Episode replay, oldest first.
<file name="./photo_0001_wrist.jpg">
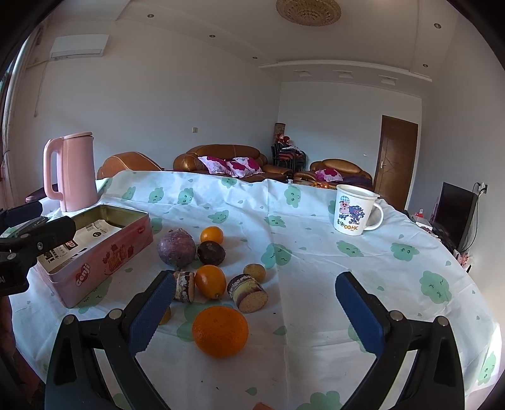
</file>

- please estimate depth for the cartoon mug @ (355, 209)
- Approximately 36.7 cm
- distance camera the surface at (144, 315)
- Approximately 6.4 cm
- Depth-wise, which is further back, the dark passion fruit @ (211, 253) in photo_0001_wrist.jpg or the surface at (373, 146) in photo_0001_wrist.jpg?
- The surface at (373, 146) in photo_0001_wrist.jpg
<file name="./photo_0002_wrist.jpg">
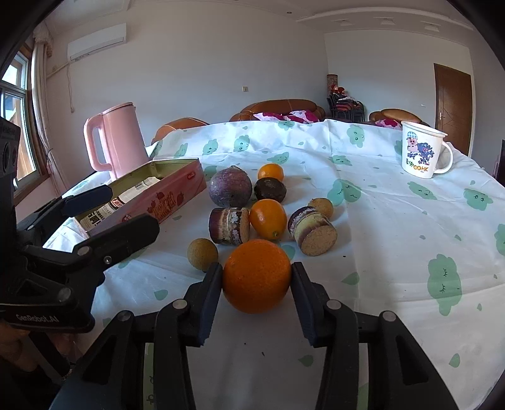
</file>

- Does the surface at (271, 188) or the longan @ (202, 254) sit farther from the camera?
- The surface at (271, 188)
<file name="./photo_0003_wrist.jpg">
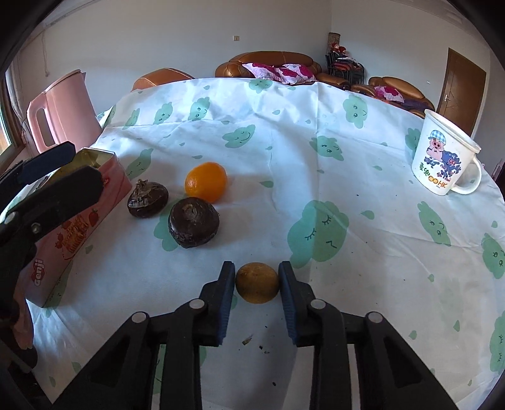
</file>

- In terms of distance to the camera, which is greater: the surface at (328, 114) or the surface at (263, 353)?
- The surface at (328, 114)
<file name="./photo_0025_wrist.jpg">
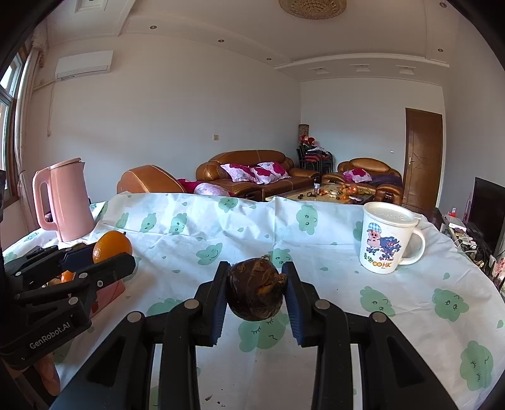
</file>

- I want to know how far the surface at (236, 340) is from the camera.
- Approximately 16.8 cm
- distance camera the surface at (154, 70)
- Approximately 181.1 cm
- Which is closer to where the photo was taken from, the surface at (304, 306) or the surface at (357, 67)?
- The surface at (304, 306)
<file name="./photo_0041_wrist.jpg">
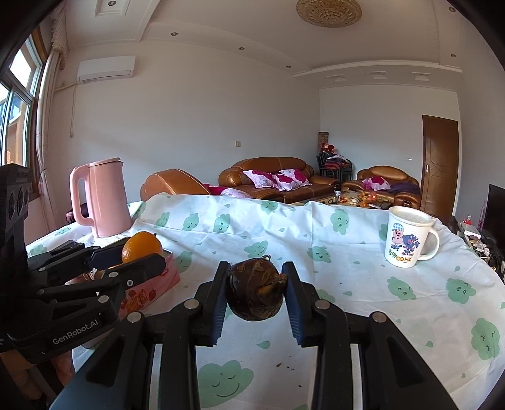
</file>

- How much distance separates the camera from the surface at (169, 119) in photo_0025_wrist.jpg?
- Approximately 225.6 cm
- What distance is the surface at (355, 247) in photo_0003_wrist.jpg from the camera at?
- Approximately 13.5 cm
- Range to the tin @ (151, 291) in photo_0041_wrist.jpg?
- Approximately 22.6 cm
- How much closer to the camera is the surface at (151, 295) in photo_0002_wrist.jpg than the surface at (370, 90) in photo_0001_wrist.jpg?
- 292.9 cm
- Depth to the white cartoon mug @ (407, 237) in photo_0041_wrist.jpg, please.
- Approximately 25.8 cm
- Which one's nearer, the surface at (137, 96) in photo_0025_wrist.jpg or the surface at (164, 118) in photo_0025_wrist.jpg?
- The surface at (137, 96) in photo_0025_wrist.jpg
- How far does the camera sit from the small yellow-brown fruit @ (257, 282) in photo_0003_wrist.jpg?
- Approximately 10.2 cm
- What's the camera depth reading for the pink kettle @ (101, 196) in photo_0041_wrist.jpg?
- Approximately 40.6 cm
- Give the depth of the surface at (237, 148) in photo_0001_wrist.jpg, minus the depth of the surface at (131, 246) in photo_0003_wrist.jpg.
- 327.1 cm
